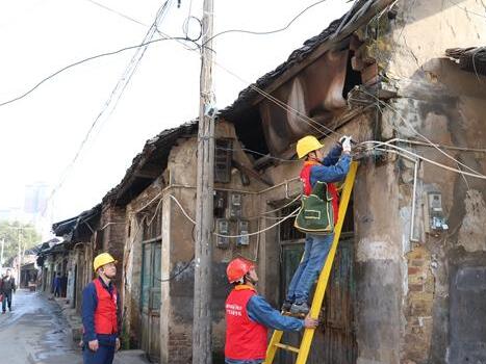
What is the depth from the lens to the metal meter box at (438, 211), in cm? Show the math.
Opposite edges: (434, 190), (438, 231)
Physical size parallel to the image plane: about 38.2 cm
Size in the image = sqrt((438 - 434)^2 + (231 - 190)^2) = 41 px
Focal length: about 480 px
Depth = focal length * physical size / size in the image = 480 * 38.2 / 41 = 447.2 cm
